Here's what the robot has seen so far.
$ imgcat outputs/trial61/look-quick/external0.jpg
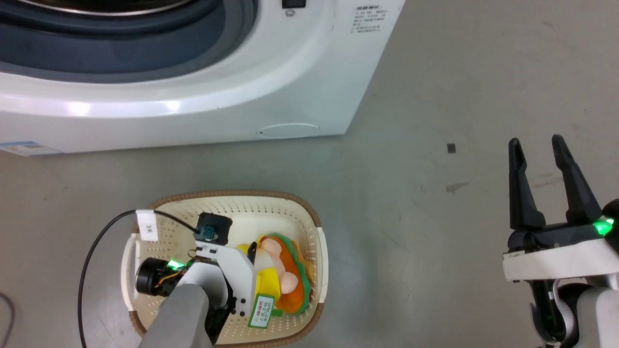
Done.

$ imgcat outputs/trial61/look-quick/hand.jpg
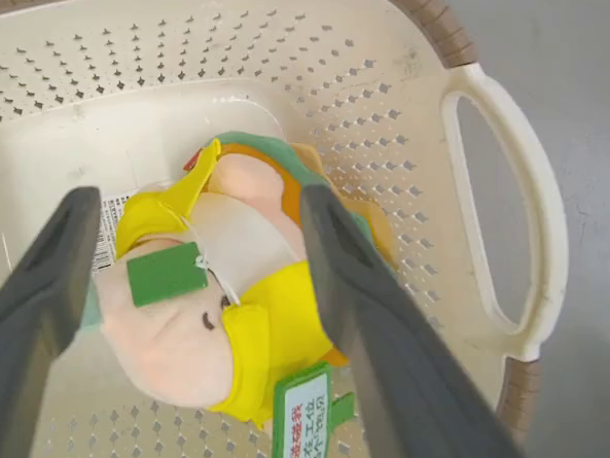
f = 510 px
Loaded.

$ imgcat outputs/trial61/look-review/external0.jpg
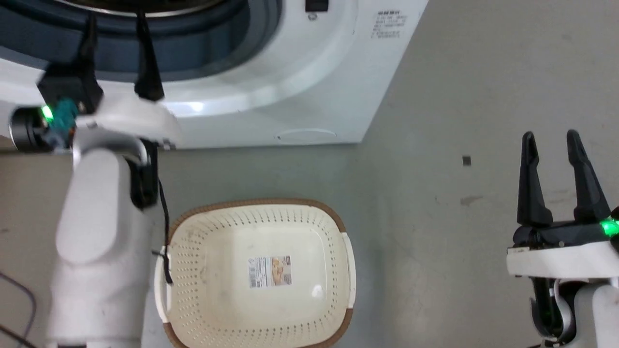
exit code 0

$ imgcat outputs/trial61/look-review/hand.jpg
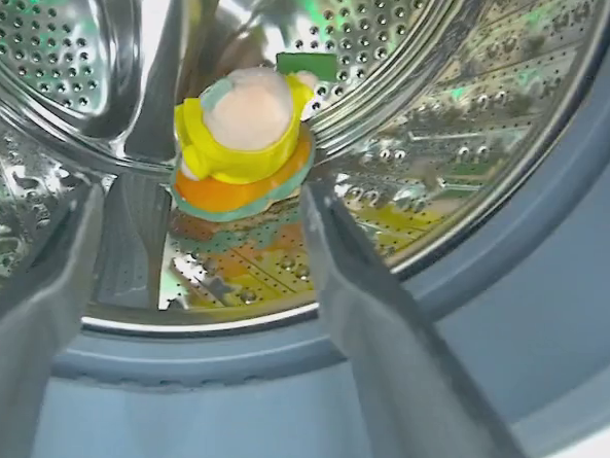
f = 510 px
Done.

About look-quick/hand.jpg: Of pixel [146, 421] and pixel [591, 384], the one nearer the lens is pixel [146, 421].
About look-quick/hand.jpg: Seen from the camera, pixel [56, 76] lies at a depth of 0.23 metres.
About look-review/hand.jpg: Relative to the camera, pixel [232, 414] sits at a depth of 0.22 metres.
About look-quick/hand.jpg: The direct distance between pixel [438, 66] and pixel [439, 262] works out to 0.10 metres.
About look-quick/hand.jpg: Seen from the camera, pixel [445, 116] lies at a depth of 0.24 metres.
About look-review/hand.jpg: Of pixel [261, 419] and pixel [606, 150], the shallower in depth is pixel [606, 150].
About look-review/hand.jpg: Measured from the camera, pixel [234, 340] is 0.24 metres away.
